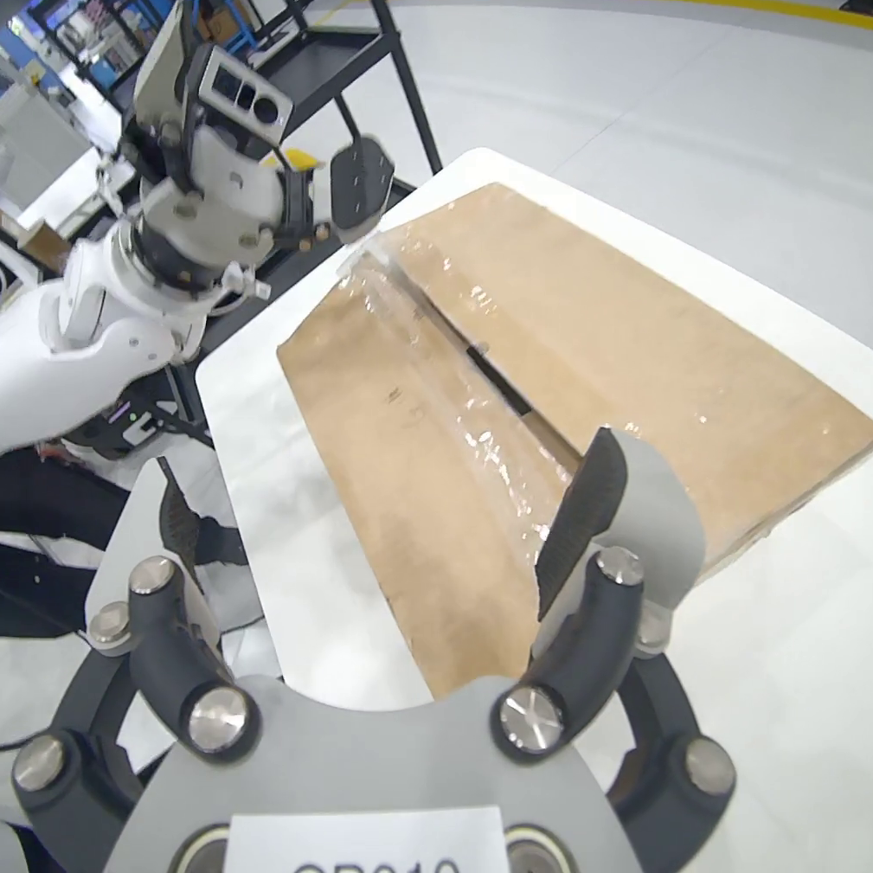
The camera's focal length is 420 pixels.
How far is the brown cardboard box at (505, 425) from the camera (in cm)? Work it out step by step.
True size ≈ 24.3 cm
Opposite edges: (347, 512), (716, 312)
Size in pixels = √((716 − 347)² + (512 − 312)²) = 420 px
Distance from the camera = focal length × true size / size in pixels = 420 × 24.3 / 420 = 24.3 cm
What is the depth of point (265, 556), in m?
0.464
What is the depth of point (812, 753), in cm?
23.9
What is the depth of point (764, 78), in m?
1.192
